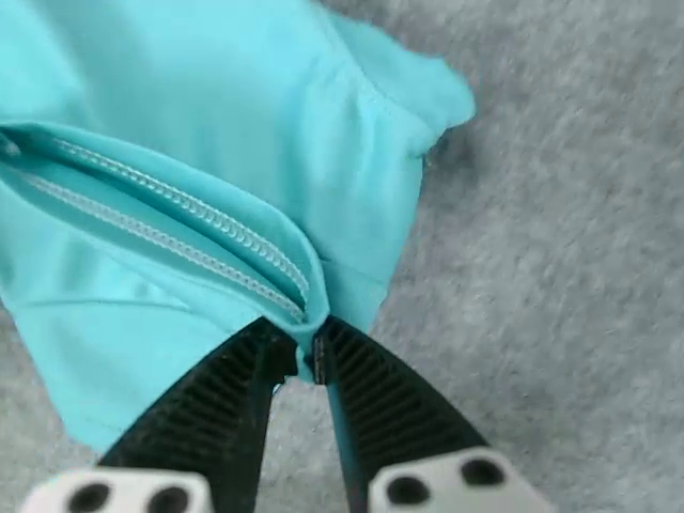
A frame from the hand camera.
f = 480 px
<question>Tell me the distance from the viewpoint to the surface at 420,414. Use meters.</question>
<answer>0.092 meters.</answer>
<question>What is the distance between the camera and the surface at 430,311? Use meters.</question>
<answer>0.233 meters.</answer>
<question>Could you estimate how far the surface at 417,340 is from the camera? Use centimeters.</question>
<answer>23.8 centimeters.</answer>
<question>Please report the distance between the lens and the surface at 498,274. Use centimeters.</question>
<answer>22.7 centimeters.</answer>
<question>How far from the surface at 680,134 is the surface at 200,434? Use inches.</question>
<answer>8.8 inches.</answer>
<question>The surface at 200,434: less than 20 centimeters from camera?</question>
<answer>Yep.</answer>
